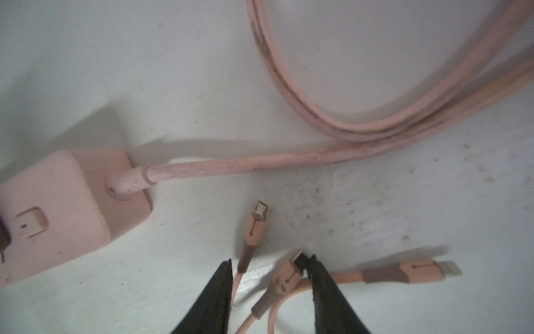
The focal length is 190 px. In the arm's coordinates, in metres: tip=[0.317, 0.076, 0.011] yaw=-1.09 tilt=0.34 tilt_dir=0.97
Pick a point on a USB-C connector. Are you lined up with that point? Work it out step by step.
USB-C connector: at (286, 277)
Spot straight below the gripper: (272, 262)
Gap right in the image ≈ 0.008 m
Gap up in the image ≈ -0.003 m
Image right, in the arm's axes = (cos(yaw), sin(yaw)) = (cos(-1.09), sin(-1.09)) = (0.462, -0.887)
Image up, in the arm's axes = (-sin(yaw), cos(yaw)) = (0.887, 0.462)
Move = gap right × image right + gap up × image up = 0.008 × (0.462, -0.887) + (-0.003) × (0.887, 0.462) = (0.001, -0.008) m
Target = tip + move = (0.317, 0.076) + (0.001, -0.008) = (0.318, 0.068) m
Distance to move = √(0.001² + (-0.008)²) = 0.008 m
Lined up (within 0.02 m)? 0.008 < 0.02, so yes
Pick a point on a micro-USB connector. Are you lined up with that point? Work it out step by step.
Micro-USB connector: at (255, 226)
Spot straight below the gripper: (272, 262)
Gap right in the image ≈ -0.009 m
Gap up in the image ≈ 0.020 m
Image right, in the arm's axes = (cos(yaw), sin(yaw)) = (cos(-1.09), sin(-1.09)) = (0.462, -0.887)
Image up, in the arm's axes = (-sin(yaw), cos(yaw)) = (0.887, 0.462)
Move = gap right × image right + gap up × image up = -0.009 × (0.462, -0.887) + 0.020 × (0.887, 0.462) = (0.014, 0.017) m
Target = tip + move = (0.317, 0.076) + (0.014, 0.017) = (0.331, 0.093) m
Distance to move = √(0.014² + 0.017²) = 0.022 m
Lined up (within 0.02 m)? 0.022 ≥ 0.02, so no
